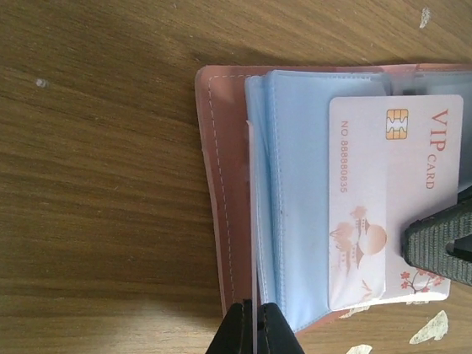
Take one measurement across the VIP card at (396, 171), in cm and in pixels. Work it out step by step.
True size: about 8.6 cm
Endpoints: (396, 96), (396, 302)
Size in the image = 302 - 96 = 206 px
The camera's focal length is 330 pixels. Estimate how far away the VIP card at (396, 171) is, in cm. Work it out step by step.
Distance from the camera = focal length * true size / size in the image = 330 * 8.6 / 206 = 13.8 cm
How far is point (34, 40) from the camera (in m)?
0.084
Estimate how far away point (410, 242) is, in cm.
13.3
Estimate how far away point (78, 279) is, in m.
0.098
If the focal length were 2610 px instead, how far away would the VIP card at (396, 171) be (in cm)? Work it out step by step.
Distance from the camera = focal length * true size / size in the image = 2610 * 8.6 / 206 = 109.0 cm
